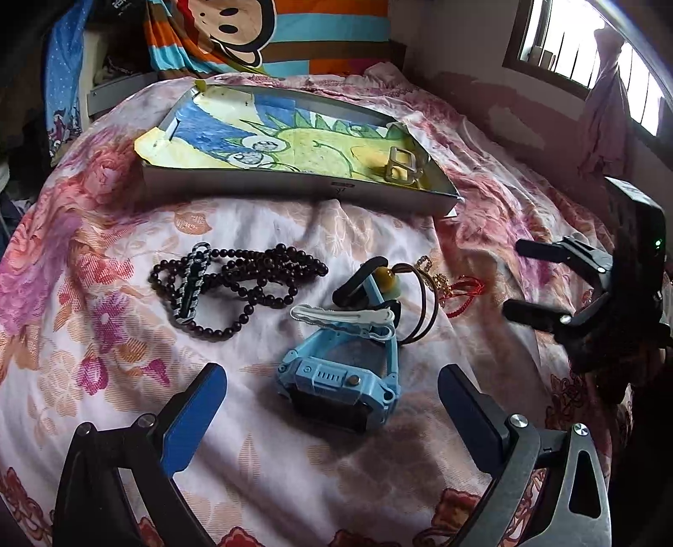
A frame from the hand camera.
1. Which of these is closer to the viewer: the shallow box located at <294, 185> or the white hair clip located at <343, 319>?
The white hair clip.
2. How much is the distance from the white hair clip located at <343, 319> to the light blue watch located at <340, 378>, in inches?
About 1.6 inches.
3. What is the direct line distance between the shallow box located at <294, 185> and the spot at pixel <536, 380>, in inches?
About 9.4 inches.
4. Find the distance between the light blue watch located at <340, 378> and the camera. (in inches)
About 3.9 inches.
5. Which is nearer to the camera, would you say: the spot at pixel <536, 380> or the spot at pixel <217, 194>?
The spot at pixel <536, 380>.
